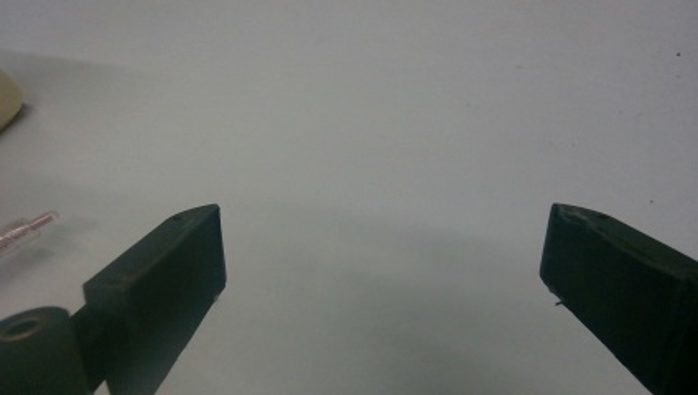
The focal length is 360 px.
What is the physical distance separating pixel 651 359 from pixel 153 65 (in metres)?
0.33

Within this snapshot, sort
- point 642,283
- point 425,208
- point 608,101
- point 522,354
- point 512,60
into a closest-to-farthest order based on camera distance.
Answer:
point 642,283
point 522,354
point 425,208
point 608,101
point 512,60

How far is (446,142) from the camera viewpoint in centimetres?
20.6

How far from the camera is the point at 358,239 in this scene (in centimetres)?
17.5

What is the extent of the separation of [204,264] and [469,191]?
5.57 inches

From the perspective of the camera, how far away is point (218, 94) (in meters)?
0.25

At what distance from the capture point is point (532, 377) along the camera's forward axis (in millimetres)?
135

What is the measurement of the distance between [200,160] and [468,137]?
15.9cm

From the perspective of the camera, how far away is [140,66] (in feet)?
0.92

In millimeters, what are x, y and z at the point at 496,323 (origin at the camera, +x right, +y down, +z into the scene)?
(61, 52, 147)

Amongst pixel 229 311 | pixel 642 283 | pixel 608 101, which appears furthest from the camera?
pixel 608 101

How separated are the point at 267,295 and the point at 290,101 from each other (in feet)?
0.43

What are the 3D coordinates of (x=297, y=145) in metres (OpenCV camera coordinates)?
(-0.031, -0.031, 0.214)

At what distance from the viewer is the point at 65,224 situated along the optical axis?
197mm

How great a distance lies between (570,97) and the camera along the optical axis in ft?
0.71

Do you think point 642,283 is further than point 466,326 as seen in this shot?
No

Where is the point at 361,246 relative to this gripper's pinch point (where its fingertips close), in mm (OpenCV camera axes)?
(-3, 17, 60)

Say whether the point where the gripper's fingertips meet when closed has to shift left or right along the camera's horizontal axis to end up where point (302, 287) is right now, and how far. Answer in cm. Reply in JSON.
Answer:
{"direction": "left", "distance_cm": 3.0}

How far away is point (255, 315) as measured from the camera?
15.8 centimetres

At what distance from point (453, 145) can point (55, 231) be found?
22.6 centimetres

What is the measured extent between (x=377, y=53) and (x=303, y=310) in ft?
0.62

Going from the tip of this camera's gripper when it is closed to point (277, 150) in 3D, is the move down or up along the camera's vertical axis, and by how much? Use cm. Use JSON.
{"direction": "up", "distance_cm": 3.4}

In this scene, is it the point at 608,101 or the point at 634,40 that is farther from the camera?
the point at 634,40

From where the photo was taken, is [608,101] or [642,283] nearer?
[642,283]

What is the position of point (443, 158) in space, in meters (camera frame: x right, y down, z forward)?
(0.053, -0.021, 0.199)

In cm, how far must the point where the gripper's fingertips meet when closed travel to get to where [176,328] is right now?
6.2

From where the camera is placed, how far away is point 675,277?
0.198ft
